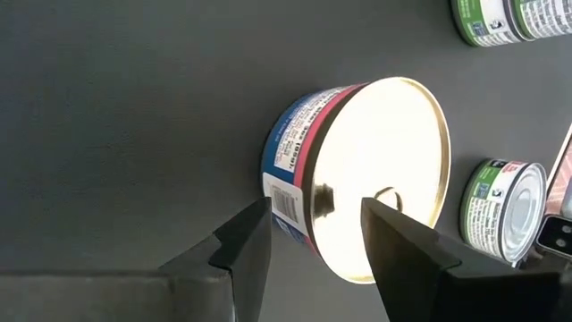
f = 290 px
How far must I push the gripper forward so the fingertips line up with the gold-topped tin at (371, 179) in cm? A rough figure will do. Approximately 1 cm.
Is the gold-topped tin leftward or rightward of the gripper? Right.
